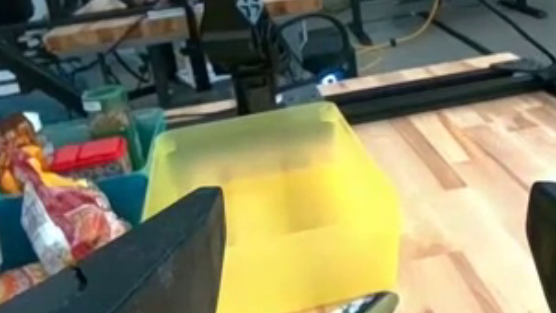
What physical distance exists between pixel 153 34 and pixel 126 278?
1603mm

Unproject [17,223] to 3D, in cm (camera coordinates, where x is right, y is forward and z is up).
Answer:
(-18.2, 44.5, -4.6)

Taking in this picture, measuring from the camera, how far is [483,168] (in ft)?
1.937

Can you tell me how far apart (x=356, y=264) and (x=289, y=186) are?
0.673 feet

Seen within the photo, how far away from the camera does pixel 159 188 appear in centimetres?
53.5

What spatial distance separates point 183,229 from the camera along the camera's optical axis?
0.296 feet

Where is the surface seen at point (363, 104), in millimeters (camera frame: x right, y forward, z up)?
(110, 769, 68)

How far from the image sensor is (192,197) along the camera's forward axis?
10.4 cm

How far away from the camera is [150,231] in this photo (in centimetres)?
8.9

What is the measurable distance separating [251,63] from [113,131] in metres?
0.170

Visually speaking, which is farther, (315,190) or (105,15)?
(105,15)

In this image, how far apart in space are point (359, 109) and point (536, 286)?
0.379 meters

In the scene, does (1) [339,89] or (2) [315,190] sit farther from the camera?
(1) [339,89]

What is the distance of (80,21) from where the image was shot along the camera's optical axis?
1.693 m

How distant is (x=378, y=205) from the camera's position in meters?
0.473

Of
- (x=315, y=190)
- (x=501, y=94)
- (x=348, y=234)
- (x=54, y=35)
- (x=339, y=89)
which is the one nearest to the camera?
(x=348, y=234)

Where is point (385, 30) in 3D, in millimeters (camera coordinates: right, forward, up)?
(766, 4206, 897)

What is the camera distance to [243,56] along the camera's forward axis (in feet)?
2.190

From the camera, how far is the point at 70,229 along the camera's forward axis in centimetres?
41.3

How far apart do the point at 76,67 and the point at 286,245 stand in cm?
144.8

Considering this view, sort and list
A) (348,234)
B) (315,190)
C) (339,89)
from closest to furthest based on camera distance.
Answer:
(348,234) → (315,190) → (339,89)

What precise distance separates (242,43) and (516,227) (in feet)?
1.125
